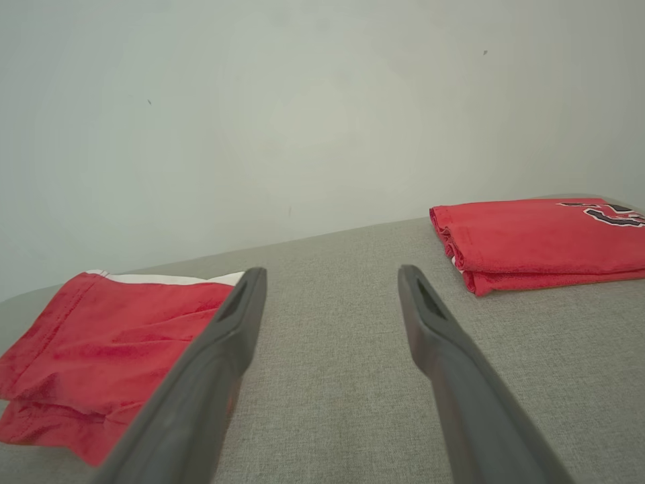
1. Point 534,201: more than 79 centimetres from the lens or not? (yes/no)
No.
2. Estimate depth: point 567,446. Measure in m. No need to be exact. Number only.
0.16
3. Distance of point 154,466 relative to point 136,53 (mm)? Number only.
705
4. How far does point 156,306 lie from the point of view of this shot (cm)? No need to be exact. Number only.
30
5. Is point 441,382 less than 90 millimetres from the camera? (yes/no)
Yes.
